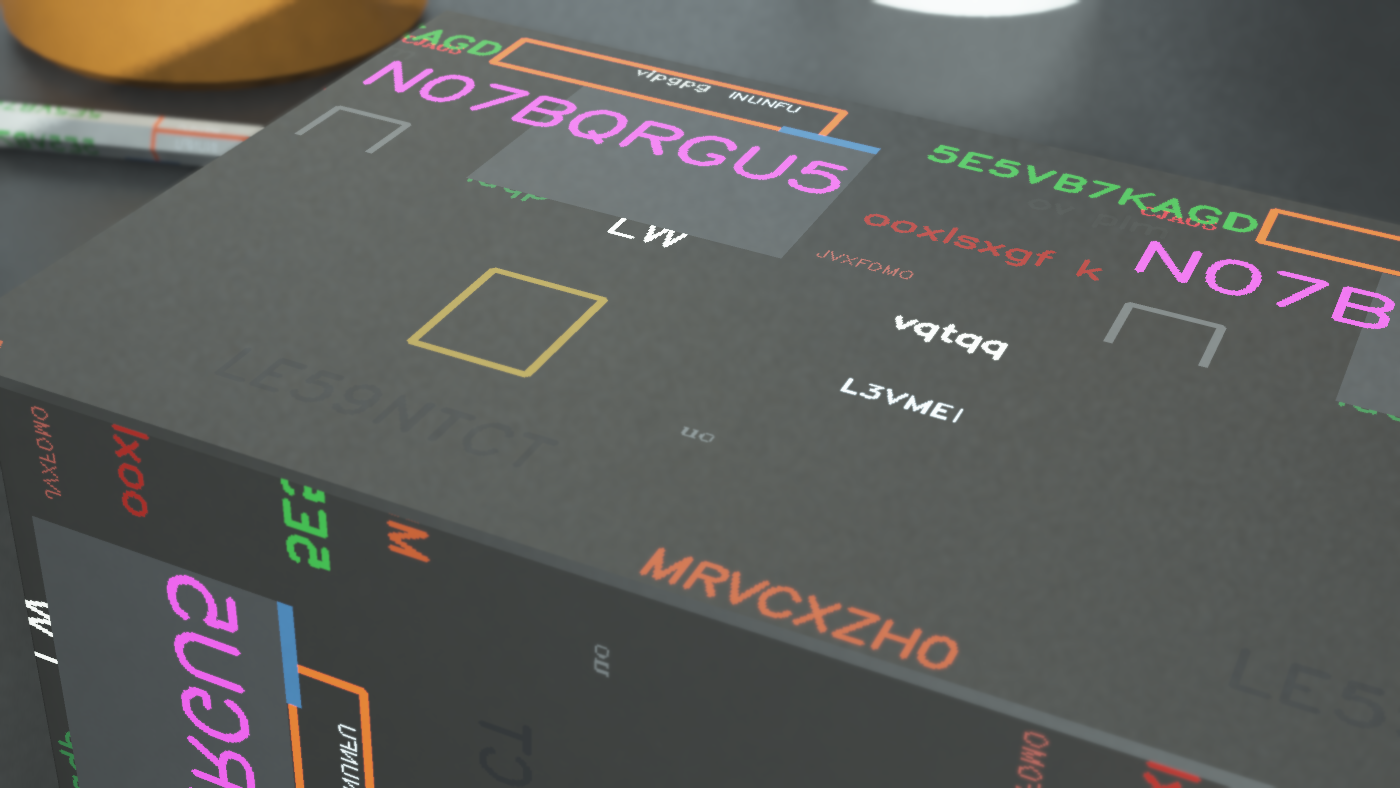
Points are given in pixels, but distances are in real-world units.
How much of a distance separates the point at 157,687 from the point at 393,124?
0.264ft

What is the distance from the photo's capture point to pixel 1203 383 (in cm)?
21.5

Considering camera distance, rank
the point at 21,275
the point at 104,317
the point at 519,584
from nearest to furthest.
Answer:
1. the point at 519,584
2. the point at 104,317
3. the point at 21,275

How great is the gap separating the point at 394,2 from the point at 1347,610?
0.34m

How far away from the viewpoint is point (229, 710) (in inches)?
8.55

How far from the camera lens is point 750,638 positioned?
0.589ft

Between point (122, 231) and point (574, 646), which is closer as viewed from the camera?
point (574, 646)

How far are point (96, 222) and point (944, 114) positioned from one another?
0.629ft

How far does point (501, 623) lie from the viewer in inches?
7.57

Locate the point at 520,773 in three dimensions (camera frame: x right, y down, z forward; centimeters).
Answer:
(-1.8, 3.8, 20.2)

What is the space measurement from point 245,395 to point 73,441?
0.060 feet

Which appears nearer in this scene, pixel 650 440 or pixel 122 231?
pixel 650 440

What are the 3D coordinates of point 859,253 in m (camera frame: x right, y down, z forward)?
(0.019, -0.016, 0.237)

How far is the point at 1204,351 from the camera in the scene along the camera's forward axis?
0.22m

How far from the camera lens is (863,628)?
17.9cm

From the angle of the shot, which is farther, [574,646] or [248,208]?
[248,208]

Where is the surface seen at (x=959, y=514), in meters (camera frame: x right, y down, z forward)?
(0.025, 0.012, 0.194)

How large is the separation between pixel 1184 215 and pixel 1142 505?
6.3 cm

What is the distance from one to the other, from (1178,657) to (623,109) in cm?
12.1

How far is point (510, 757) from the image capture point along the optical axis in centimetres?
20.1

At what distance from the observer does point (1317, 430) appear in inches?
8.21

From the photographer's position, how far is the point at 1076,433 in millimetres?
206

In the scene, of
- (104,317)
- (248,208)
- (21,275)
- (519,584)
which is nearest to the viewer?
(519,584)
